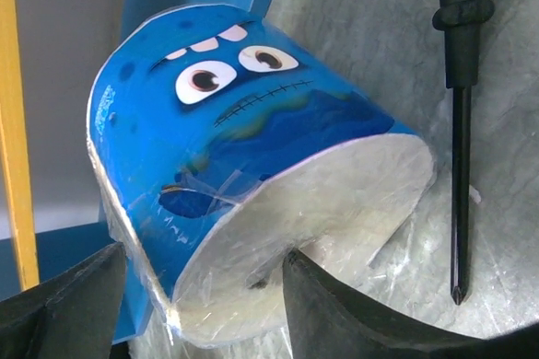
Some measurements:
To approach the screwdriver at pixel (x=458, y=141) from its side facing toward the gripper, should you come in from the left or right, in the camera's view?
left
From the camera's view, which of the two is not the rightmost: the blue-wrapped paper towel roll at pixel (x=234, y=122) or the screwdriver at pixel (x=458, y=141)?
the blue-wrapped paper towel roll
